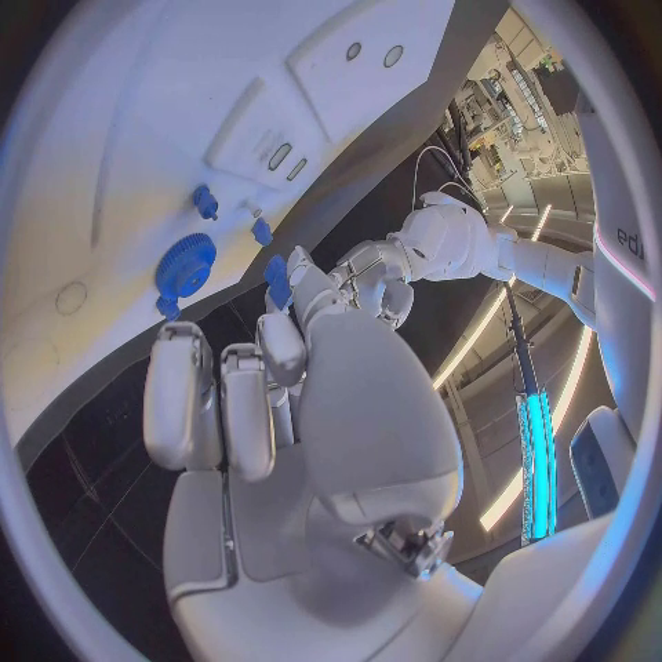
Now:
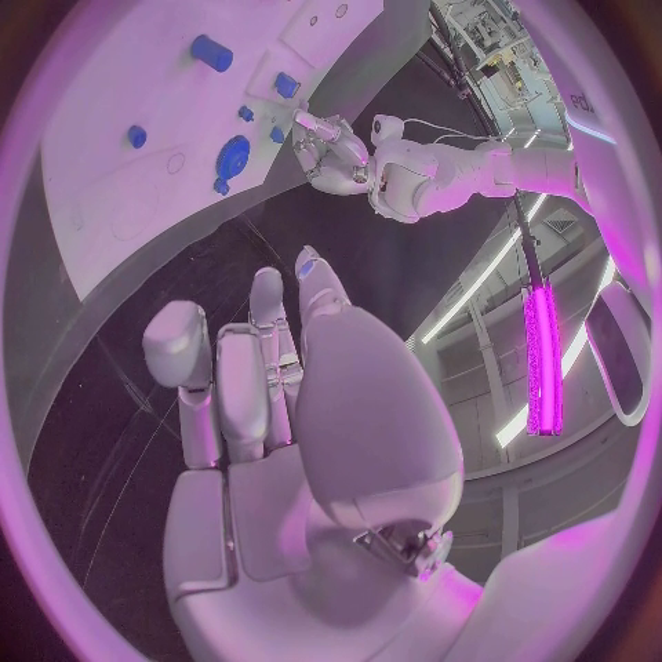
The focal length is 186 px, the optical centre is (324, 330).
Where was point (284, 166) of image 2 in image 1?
[268, 259]
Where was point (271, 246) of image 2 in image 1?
[246, 325]
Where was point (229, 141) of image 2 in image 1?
[178, 243]
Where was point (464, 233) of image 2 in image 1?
[446, 322]
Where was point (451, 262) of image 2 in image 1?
[434, 352]
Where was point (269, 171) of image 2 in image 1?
[247, 268]
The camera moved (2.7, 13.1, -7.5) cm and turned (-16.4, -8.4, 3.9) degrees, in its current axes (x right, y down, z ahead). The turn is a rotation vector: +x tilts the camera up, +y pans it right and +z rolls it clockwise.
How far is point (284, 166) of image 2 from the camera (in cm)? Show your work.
In image 1: (268, 259)
Lens distortion: too large to triangulate
Estimated depth: about 40.6 cm
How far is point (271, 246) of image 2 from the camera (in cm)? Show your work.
In image 1: (246, 325)
Lens distortion: too large to triangulate
Estimated depth: about 105.8 cm
